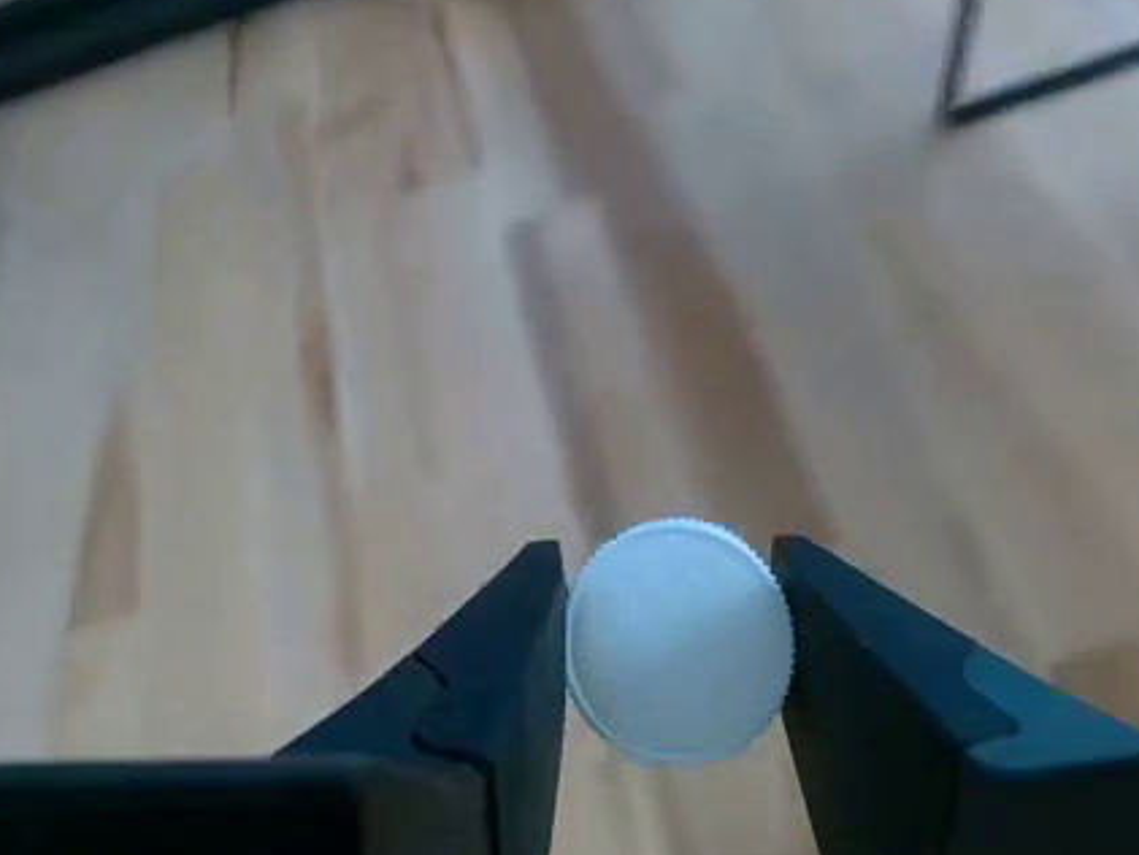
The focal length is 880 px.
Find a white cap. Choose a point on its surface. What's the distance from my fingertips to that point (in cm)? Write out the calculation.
Where the fingertips would meet: at (676, 576), depth ~ 10.9 cm
White cap: at (677, 615), depth ~ 9.5 cm
Forward = object depth - fingertip depth = 9.5 - 10.9 = -1.4 cm
Right of the fingertips ~ -0.1 cm
Down from the fingertips ~ 0.2 cm
Total distance = sqrt(forward**2 + right**2 + down**2) = sqrt((-1.4)**2 + (-0.1)**2 + 0.2**2) = 1.4 cm
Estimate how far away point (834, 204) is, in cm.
37.3
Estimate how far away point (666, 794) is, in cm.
28.2
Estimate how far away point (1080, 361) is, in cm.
32.0
